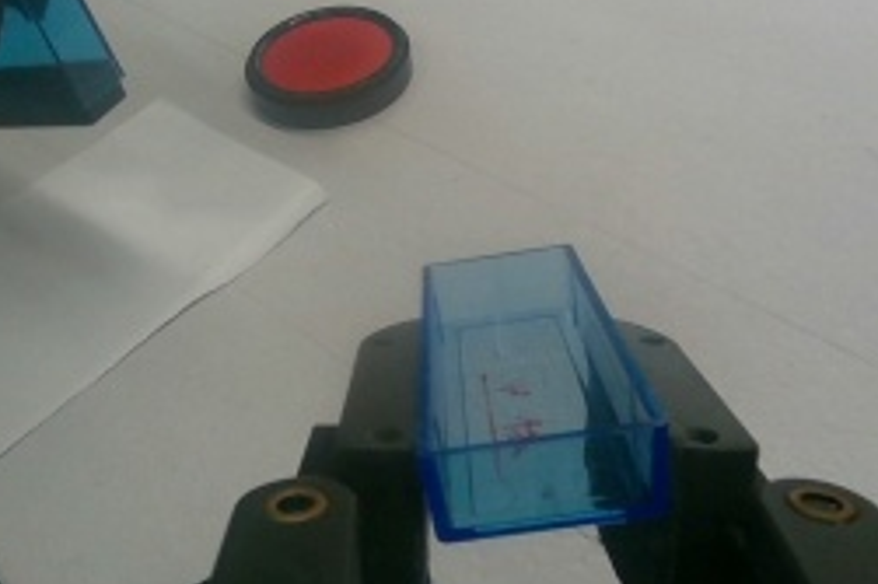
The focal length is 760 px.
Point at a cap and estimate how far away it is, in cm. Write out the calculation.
Pixel: (536, 396)
Opposite edges: (421, 404), (644, 378)
Apparent size = √((644 − 421)² + (404 − 378)²) = 225 px
Actual size ≈ 2.5 cm
Distance = focal length × actual size / apparent size = 760 × 2.5 / 225 = 8.4 cm
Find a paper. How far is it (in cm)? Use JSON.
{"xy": [78, 264], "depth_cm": 27.2}
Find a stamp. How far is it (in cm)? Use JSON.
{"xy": [22, 29], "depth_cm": 20.8}
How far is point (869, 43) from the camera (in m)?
0.300
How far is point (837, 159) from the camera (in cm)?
26.3
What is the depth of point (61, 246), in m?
0.278
